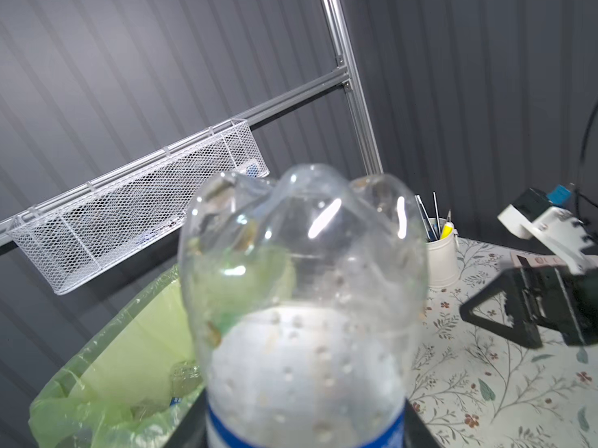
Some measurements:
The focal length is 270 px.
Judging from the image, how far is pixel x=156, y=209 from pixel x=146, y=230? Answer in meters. 0.041
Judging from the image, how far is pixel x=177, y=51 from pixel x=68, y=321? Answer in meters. 0.529
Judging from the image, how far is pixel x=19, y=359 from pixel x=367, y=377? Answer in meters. 0.685
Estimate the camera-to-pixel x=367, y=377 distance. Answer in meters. 0.066
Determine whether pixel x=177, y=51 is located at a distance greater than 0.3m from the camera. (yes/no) Yes.
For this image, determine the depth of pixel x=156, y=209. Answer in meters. 0.511
